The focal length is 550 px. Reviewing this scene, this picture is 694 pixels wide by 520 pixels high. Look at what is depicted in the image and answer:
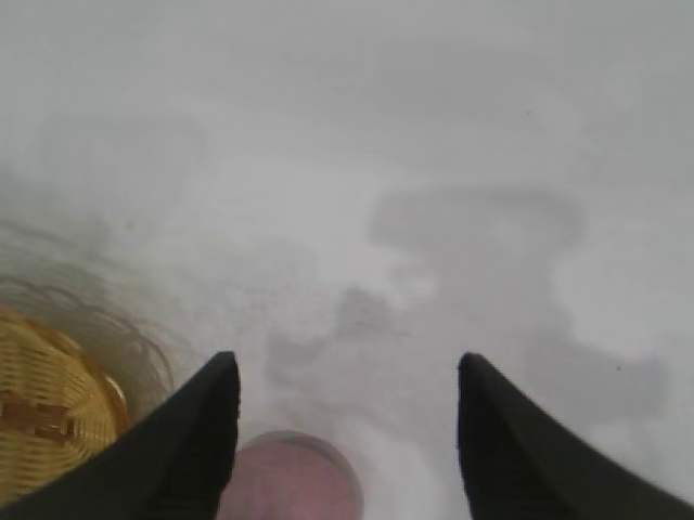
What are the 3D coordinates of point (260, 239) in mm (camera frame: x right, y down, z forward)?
(-40, -4, 250)

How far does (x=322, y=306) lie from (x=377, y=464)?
0.228 feet

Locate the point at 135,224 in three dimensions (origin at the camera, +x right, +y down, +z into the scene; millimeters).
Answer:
(-102, -11, 265)

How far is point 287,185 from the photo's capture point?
0.820 feet

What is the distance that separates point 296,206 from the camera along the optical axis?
0.814 feet

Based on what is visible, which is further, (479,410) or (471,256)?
(471,256)

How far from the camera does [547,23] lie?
232mm

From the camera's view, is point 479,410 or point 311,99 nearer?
point 479,410

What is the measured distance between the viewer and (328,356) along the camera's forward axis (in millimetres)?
240

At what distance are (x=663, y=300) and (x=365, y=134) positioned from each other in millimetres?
135

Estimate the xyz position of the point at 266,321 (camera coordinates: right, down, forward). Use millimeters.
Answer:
(-37, 33, 247)

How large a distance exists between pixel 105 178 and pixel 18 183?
0.049 metres

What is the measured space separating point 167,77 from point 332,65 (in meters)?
0.082

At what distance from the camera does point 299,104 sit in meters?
0.252

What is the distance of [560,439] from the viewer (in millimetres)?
87

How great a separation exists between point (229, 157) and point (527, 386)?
6.42 inches

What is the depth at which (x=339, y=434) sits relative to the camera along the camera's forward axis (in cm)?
23.7

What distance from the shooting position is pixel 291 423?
24.2 cm

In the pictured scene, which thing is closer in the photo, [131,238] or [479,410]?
[479,410]

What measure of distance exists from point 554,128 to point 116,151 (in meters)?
0.201

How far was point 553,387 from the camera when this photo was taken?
21.9 cm
